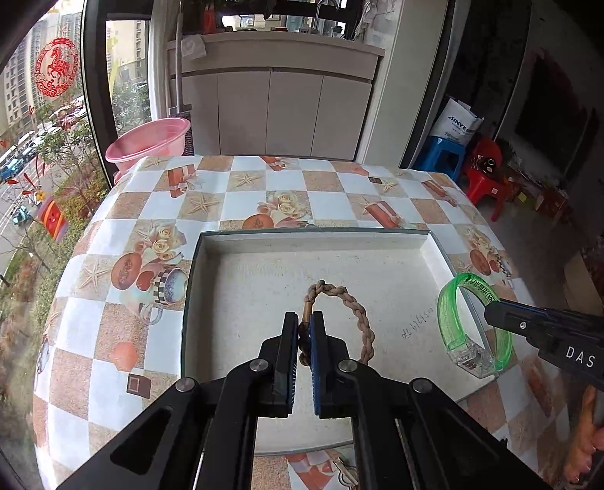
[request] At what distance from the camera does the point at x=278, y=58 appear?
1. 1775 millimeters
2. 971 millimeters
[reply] 2
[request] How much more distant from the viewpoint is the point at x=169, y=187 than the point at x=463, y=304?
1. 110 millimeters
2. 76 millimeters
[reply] 1
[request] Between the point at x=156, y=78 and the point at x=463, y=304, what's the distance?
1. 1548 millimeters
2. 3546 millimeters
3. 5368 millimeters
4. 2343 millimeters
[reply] 1
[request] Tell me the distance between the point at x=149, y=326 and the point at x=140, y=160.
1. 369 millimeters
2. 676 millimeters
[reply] 1
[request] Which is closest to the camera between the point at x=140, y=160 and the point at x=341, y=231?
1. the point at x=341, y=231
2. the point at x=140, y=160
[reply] 1
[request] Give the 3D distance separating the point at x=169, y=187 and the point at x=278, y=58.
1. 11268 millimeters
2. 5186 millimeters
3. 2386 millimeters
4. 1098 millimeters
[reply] 4
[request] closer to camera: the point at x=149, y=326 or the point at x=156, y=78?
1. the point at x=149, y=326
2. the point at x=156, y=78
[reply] 1
